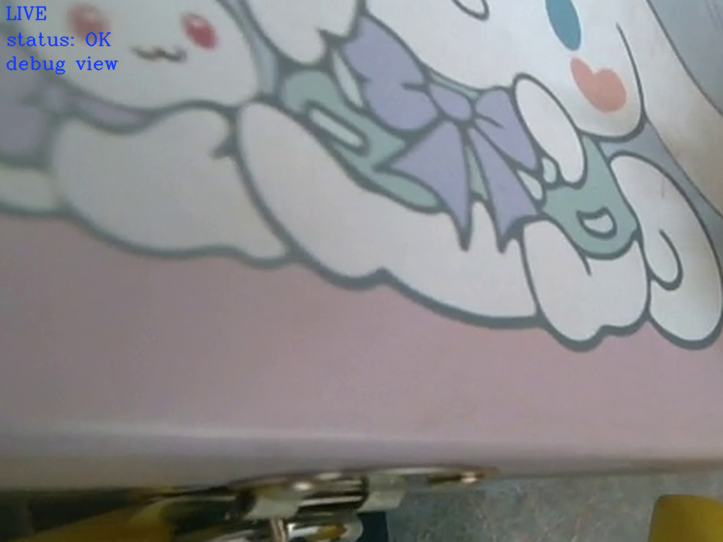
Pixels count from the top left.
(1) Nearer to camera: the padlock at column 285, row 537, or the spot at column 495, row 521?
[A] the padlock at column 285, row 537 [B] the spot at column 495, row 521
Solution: [A]
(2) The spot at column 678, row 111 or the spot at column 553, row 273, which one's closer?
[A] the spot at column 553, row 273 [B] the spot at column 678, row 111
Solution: [A]
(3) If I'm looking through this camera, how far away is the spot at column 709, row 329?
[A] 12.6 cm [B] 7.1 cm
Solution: [B]
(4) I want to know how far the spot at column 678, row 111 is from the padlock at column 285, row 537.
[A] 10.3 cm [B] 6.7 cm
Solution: [B]
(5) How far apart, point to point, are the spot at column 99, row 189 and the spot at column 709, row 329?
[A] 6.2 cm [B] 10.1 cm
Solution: [A]
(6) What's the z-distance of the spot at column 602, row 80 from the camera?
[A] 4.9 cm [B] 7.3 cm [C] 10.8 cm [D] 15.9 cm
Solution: [B]
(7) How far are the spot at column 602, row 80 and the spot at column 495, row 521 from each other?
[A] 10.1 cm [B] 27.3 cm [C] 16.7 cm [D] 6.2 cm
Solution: [A]
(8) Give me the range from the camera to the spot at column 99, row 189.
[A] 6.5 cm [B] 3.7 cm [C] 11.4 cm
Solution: [B]
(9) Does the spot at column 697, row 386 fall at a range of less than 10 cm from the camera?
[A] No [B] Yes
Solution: [B]
